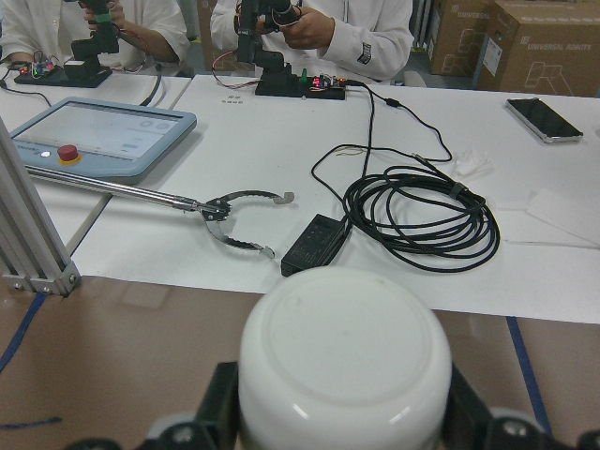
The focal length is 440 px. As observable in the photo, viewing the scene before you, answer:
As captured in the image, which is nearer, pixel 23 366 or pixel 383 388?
pixel 383 388

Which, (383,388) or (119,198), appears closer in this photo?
(383,388)

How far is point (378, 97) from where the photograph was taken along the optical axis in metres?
0.963

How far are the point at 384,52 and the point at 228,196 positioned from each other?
2.540 ft

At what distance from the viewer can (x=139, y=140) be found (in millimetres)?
761

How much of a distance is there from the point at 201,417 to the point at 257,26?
3.252 ft

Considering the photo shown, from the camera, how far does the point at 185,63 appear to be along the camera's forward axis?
1.370 m

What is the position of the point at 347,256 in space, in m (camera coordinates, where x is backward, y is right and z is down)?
(-0.607, 0.063, 0.044)

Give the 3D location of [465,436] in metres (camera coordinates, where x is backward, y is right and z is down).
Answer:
(-0.119, 0.045, 0.058)

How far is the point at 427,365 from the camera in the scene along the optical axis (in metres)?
0.119

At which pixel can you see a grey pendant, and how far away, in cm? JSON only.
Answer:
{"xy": [104, 136], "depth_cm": 77.3}

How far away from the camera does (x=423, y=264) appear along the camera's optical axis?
0.595 meters

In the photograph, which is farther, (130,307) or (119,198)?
(119,198)

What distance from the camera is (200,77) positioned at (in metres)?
1.032

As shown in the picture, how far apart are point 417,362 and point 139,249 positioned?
55.8 cm

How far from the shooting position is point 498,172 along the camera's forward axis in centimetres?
75.7

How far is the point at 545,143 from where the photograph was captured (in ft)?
2.716

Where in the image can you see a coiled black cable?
[422,211]

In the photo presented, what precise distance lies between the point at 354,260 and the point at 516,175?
355 millimetres
